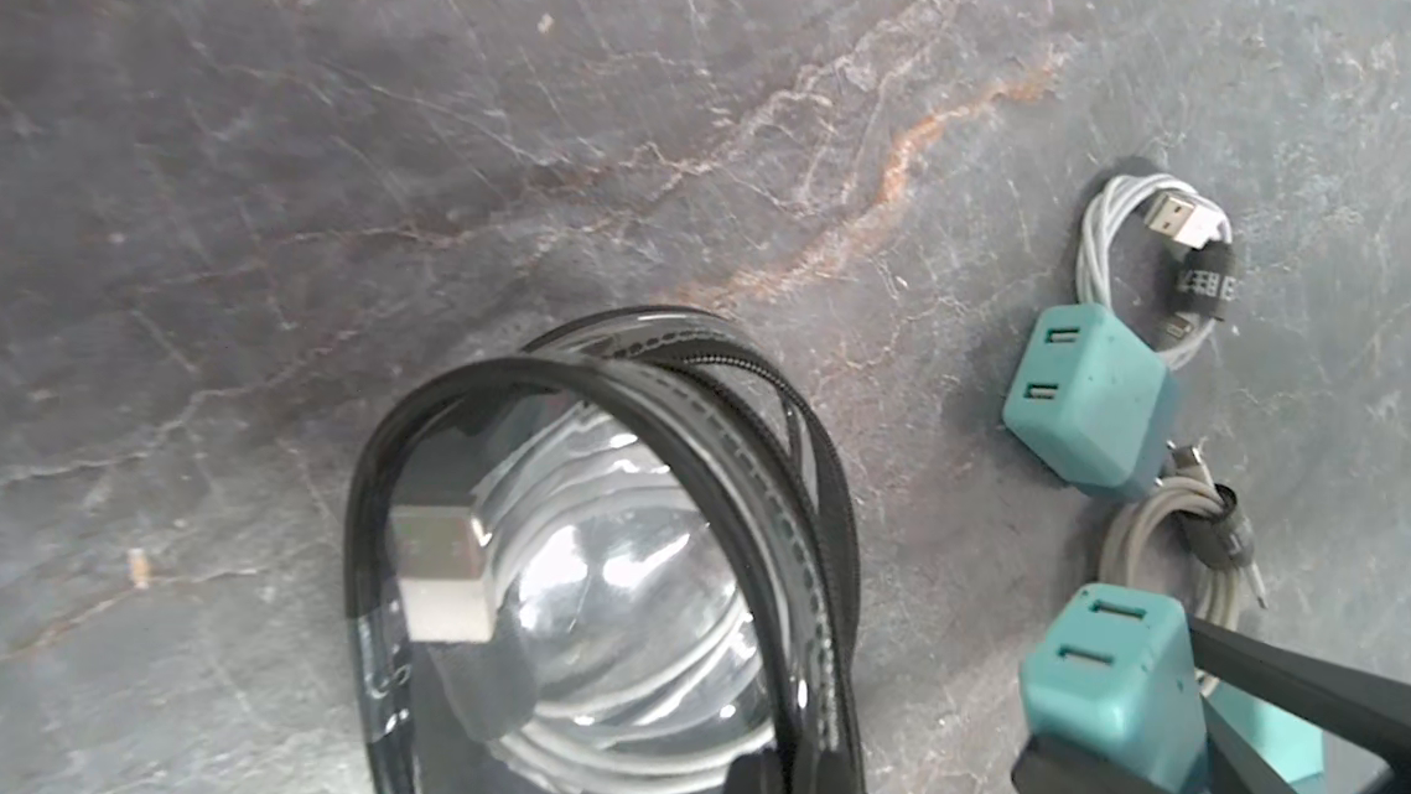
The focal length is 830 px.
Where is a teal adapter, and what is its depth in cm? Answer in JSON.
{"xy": [1094, 399], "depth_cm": 23.8}
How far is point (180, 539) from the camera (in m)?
0.14
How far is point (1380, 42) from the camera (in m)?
0.40
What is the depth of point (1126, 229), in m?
0.29
